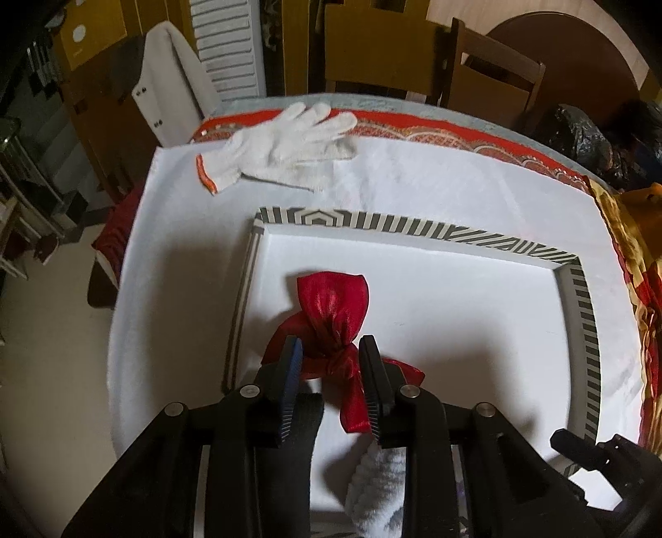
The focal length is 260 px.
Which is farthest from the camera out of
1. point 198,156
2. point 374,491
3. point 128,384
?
point 198,156

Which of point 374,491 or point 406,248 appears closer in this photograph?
point 374,491

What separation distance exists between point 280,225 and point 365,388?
13.9 cm

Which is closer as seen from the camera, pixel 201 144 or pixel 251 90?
pixel 201 144

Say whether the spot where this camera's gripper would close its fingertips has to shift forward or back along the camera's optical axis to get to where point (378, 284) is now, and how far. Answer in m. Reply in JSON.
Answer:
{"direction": "forward", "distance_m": 0.061}

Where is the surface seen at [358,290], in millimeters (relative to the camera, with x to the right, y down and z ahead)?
(17, 8, 166)

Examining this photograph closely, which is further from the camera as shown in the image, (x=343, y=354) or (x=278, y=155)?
(x=278, y=155)

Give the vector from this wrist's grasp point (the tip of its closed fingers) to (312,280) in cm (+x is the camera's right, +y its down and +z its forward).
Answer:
(-1.2, -3.3, 3.3)

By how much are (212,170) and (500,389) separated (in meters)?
0.338

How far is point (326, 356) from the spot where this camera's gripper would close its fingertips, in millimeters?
25

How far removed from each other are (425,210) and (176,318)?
245 mm

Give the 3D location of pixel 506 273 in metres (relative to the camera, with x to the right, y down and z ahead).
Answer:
(0.168, -0.005, 0.204)

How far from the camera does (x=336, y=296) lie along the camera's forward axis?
0.531 feet

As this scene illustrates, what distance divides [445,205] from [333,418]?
22.2 centimetres

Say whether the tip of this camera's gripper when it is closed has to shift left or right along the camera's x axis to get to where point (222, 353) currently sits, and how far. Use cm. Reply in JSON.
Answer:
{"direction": "left", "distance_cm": 8.0}

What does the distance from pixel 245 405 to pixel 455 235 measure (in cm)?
18.7

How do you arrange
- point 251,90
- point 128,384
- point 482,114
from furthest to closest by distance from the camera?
1. point 251,90
2. point 482,114
3. point 128,384

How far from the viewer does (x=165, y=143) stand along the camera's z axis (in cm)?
56.2

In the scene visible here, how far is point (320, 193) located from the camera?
22.9 cm

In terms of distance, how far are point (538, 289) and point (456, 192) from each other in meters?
0.139

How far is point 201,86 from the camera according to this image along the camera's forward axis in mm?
483

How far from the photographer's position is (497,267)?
0.673 ft

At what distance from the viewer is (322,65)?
0.581 m

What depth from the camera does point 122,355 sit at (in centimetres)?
15.9

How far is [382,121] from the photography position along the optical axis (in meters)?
0.293

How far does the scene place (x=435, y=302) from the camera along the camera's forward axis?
0.618 ft

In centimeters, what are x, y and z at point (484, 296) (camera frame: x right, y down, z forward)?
(13.3, 1.6, 19.3)
